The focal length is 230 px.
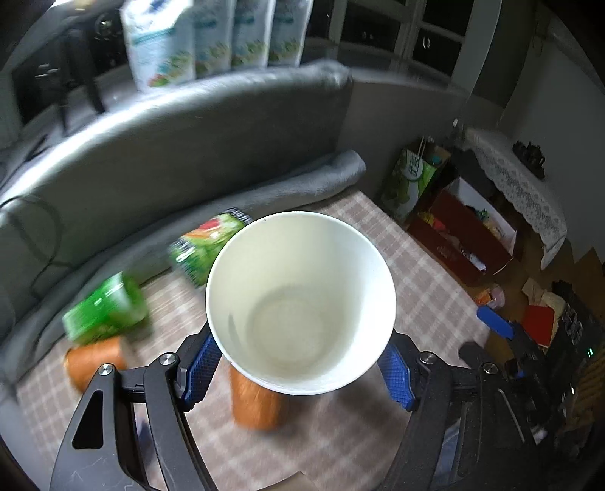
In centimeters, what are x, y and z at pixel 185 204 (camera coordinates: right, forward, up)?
(-15.4, 28.8, 6.4)

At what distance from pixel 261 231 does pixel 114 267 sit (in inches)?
9.76

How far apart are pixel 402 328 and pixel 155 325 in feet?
1.047

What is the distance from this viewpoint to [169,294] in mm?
269

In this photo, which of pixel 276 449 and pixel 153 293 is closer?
pixel 276 449

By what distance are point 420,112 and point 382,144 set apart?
0.175 meters

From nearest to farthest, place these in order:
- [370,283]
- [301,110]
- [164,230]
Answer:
[370,283] → [164,230] → [301,110]

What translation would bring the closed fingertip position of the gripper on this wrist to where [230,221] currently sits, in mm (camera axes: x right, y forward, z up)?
(-73, 116, 67)

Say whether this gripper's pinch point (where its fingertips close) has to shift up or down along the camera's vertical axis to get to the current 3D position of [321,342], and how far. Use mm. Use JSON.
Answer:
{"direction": "down", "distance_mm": 20}

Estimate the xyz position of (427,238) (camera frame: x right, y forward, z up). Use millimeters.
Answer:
(402, 649, 40)

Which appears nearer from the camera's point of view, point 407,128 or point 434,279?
point 434,279

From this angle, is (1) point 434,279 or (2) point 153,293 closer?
(2) point 153,293

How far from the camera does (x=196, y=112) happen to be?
0.205 meters

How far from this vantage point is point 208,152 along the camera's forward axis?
25.5cm

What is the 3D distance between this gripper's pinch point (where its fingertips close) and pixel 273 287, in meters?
0.020

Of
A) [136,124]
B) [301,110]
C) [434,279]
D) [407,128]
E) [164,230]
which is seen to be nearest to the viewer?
[136,124]

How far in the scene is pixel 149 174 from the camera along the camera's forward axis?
219mm

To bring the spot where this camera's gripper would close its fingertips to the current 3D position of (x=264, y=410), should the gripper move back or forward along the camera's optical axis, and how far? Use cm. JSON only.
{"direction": "forward", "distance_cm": 3.7}

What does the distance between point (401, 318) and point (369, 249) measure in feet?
0.743

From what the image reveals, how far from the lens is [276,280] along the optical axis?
13.0cm

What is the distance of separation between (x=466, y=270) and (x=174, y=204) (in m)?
0.761

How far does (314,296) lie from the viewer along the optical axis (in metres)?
0.137

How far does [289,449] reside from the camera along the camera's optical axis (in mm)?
183

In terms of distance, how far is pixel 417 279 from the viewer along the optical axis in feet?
1.039

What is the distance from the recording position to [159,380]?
0.200ft

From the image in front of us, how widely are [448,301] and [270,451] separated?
1.035ft

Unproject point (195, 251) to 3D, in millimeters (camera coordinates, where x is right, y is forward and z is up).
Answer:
(-103, 216, 0)
